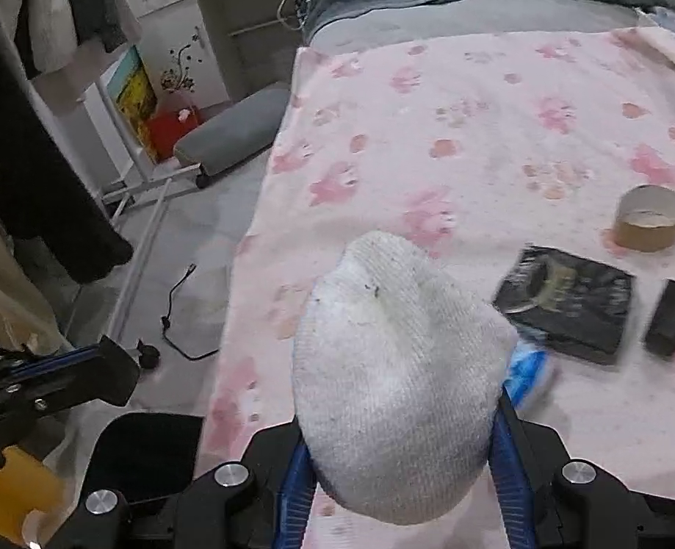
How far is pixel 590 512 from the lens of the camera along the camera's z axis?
0.06m

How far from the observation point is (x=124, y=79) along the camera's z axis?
4.472 ft

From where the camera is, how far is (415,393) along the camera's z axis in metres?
0.09

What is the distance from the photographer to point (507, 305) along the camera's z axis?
0.22 metres

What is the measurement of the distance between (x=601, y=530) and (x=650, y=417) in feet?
0.52

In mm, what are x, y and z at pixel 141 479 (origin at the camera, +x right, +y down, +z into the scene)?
(-233, 231, 447)

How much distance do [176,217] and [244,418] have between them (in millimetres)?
1130

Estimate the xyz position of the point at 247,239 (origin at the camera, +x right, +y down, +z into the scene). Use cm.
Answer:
(-7.2, -2.8, 35.8)

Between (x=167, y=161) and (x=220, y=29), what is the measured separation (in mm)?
546

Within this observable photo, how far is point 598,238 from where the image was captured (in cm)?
25.7

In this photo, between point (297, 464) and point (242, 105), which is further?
point (242, 105)

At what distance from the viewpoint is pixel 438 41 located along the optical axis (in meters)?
0.57

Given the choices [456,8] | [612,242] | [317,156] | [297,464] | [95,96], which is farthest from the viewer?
[95,96]

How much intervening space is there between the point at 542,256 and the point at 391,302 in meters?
0.16

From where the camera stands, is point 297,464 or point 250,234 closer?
point 297,464

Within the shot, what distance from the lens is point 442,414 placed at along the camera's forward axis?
0.09 m

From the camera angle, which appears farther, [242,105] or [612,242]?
[242,105]

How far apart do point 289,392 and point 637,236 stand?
22.9 centimetres

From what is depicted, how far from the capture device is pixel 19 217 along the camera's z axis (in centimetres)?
60.1

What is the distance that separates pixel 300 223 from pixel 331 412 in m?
0.27

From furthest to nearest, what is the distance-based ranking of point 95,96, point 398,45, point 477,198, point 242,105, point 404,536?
point 242,105 > point 95,96 > point 398,45 > point 477,198 > point 404,536

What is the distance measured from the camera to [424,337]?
91mm

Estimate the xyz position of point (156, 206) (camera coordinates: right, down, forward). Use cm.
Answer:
(-53.1, -19.4, 123.4)
